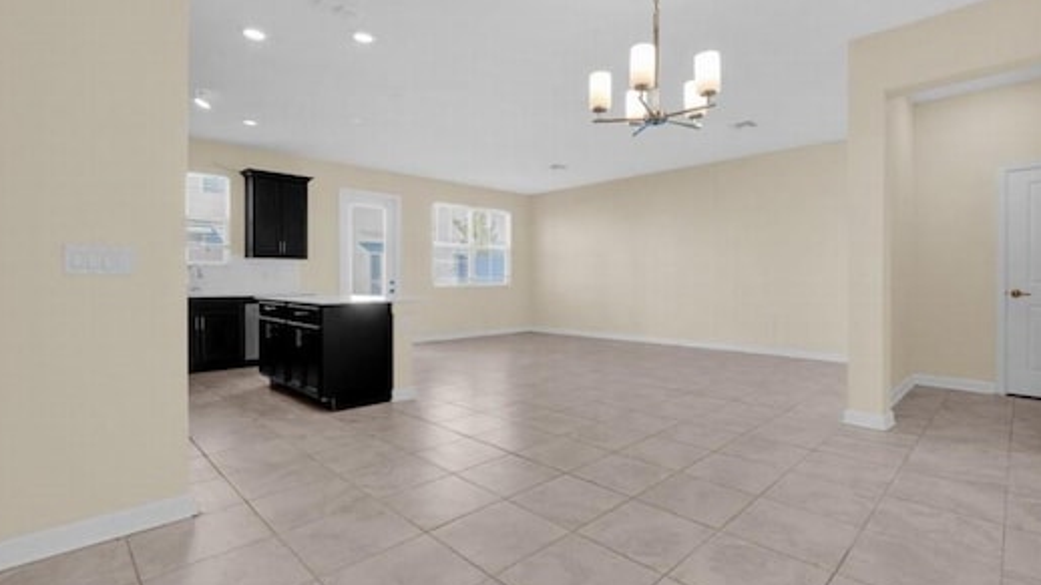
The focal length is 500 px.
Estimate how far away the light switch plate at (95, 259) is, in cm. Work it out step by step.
Edges: (63, 259), (135, 259)
Real size ≈ 29.6 cm
Size in the image = 135 - 63 = 72 px
Depth = focal length × real size / size in the image = 500 × 29.6 / 72 = 205.6 cm
